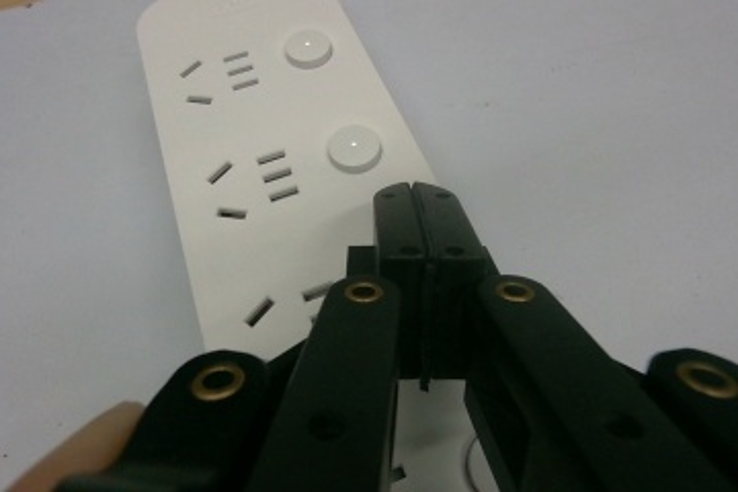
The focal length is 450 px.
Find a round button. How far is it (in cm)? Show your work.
Location: (308, 46)
Endpoints: (285, 49), (331, 49)
Size in pixels = 331 − 285 = 46 px
True size ≈ 1.5 cm
Distance from the camera = focal length × true size ÷ size in pixels = 450 × 1.5 ÷ 46 = 14.7 cm
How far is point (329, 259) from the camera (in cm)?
11.1
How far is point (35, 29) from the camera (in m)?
0.20
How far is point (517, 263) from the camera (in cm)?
14.2
